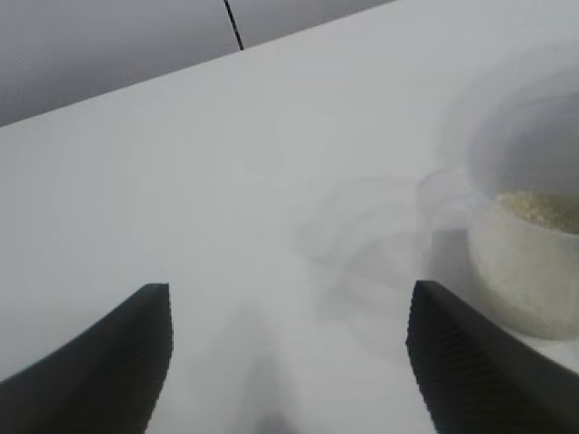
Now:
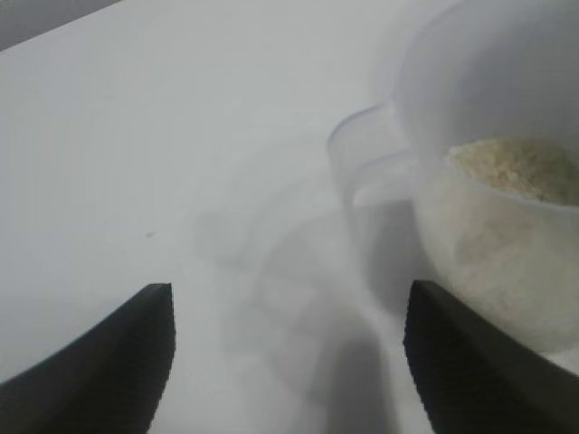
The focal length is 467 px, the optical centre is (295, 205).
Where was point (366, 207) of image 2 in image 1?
[432, 230]
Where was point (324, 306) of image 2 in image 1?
[397, 295]
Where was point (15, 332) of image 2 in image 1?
hidden
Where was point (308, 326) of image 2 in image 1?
[385, 307]
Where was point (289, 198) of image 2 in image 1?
[374, 218]
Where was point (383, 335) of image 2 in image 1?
hidden
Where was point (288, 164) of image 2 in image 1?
[373, 193]
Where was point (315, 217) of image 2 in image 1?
[393, 233]
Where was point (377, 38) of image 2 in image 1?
[448, 104]
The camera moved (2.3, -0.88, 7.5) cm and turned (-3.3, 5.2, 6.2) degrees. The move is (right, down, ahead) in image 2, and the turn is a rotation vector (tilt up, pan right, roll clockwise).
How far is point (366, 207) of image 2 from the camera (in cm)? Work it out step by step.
Same point in image 1: (432, 230)
Lens distortion: small
Without the rotation = (432, 230) rotated by (3.3, -5.2, -6.2) degrees = (387, 191)
Shift in x = 387 - 366 = 21 px
Pixels from centre = 387 - 295 = 92 px
Depth = (focal length · move right - pixels from centre · move ahead) / shift = (467 · 2.3 - 92 · 7.5) / 21 = (1074.1 - 690) / 21 = 384.1 / 21 = 18.3 cm
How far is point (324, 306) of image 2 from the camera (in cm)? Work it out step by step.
Same point in image 1: (397, 295)
Lens distortion: small
Without the rotation = (397, 295) rotated by (3.3, -5.2, -6.2) degrees = (360, 257)
Shift in y = 257 - 306 = -49 px
Pixels from centre = 257 - 205 = 52 px
Depth = (focal length · move down - pixels from centre · move ahead) / shift = (467 · (-0.88) - 52 · 7.5) / (-49) = (-410.96 - 390) / (-49) = -800.96 / (-49) = 16.3 cm
